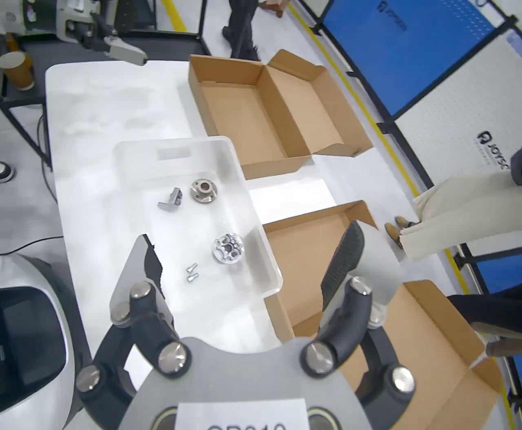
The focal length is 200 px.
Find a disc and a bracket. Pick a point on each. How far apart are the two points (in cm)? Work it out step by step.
Disc: pixel (227, 248), depth ≈ 39.8 cm
Bracket: pixel (175, 196), depth ≈ 38.0 cm
Gap in the image plane ≈ 14.2 cm
Depth gap = 39.8 - 38.0 = 1.8 cm
Straight-line distance = sqrt(gap in the image plane^2 + depth gap^2) = sqrt(14.2^2 + 1.8^2) = 14.3 cm
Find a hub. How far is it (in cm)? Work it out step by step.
Pixel: (202, 189)
Edges: (190, 191), (217, 191)
Size in the image = 217 - 190 = 27 px
Real size ≈ 5.5 cm
Distance = focal length * real size / size in the image = 200 * 5.5 / 27 = 40.7 cm
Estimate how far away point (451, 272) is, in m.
1.583
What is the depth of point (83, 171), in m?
0.349
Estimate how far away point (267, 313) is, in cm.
38.8
